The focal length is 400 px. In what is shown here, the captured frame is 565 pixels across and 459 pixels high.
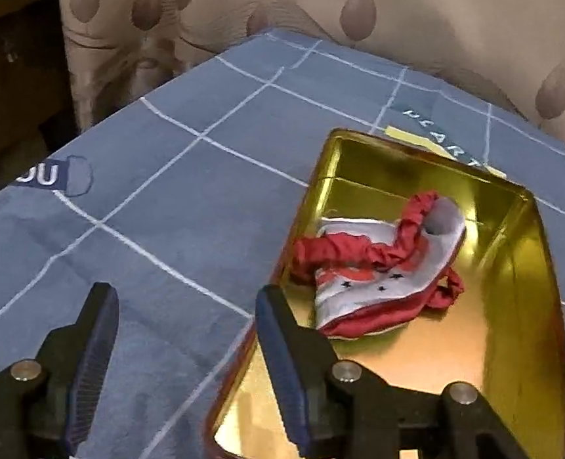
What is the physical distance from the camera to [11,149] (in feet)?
2.298

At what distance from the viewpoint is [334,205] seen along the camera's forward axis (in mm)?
301

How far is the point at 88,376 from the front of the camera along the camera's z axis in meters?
0.078

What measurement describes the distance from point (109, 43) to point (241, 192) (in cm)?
46.1

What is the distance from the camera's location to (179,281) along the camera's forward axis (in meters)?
0.239

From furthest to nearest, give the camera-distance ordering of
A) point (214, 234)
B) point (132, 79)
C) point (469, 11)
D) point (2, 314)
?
point (132, 79) > point (469, 11) > point (214, 234) > point (2, 314)

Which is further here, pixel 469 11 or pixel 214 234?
pixel 469 11

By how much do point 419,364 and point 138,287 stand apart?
0.575 ft

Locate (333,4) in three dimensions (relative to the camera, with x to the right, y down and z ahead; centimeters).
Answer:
(8.3, -29.5, 48.0)

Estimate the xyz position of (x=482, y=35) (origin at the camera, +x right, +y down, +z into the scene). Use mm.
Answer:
(264, -223, 418)

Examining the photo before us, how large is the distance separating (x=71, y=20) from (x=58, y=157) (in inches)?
14.27

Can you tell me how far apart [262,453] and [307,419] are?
4.92 inches

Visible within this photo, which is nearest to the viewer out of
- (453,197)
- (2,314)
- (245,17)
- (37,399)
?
(37,399)

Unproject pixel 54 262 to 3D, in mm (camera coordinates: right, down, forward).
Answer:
(-143, 24, 226)

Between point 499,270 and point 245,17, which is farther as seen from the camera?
point 245,17

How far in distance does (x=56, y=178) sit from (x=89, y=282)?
0.328ft

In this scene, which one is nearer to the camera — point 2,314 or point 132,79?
point 2,314

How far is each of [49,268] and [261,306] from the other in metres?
0.176

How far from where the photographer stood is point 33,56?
2.071 ft

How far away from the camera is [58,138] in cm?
80.8

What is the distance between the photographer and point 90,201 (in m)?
0.267

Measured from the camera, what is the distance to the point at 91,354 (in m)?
0.082

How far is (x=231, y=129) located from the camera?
1.155 ft
